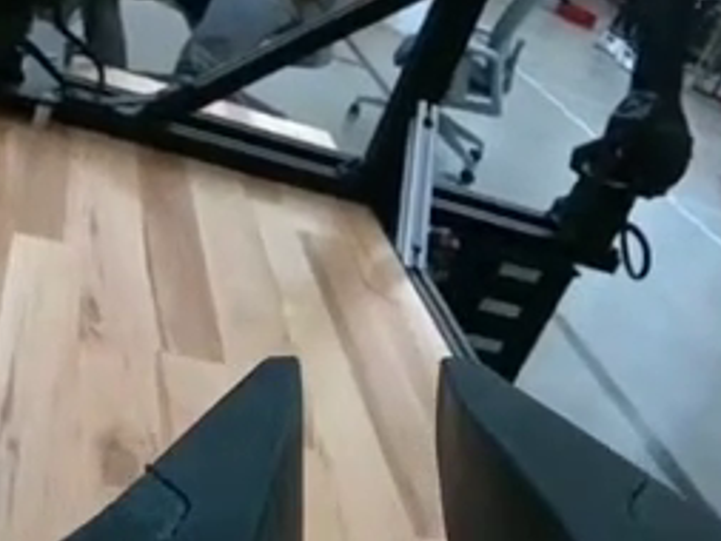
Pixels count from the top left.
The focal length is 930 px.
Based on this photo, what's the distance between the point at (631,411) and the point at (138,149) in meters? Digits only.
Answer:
2.199
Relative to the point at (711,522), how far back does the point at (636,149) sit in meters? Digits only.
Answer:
0.827
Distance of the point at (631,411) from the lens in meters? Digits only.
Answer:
2.696
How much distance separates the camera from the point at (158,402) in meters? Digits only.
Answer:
0.489
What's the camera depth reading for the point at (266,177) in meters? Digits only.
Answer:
0.841
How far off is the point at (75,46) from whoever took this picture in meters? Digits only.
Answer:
0.787
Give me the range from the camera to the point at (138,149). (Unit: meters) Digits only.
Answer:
0.783
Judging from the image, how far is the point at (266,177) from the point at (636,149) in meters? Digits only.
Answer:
0.355
